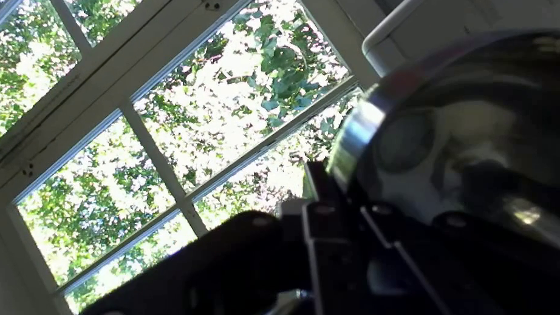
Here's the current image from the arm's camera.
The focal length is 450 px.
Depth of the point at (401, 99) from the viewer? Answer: Depth: 14.4 cm.
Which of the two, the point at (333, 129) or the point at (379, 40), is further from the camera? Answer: The point at (333, 129), it's more distant.
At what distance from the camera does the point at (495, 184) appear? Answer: It's 18.7 cm away.
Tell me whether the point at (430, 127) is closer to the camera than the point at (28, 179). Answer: Yes
